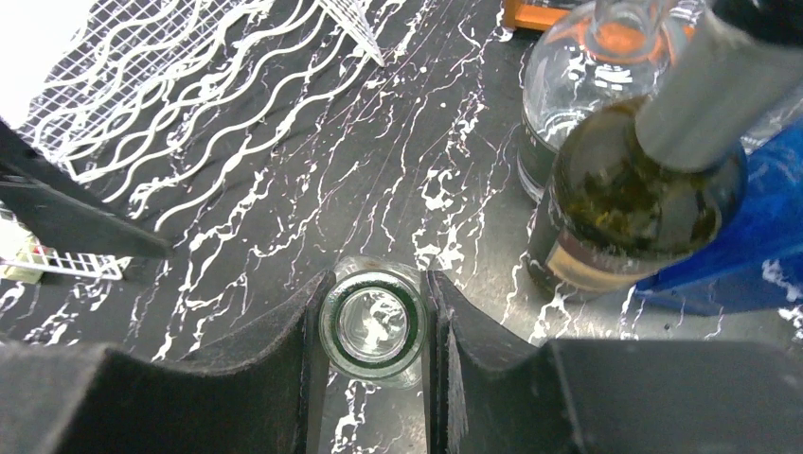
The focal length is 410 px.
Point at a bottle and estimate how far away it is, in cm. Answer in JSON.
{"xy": [648, 180], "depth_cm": 14.9}
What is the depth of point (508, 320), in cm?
34.5
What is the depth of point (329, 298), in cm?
12.5
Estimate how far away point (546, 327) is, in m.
0.34
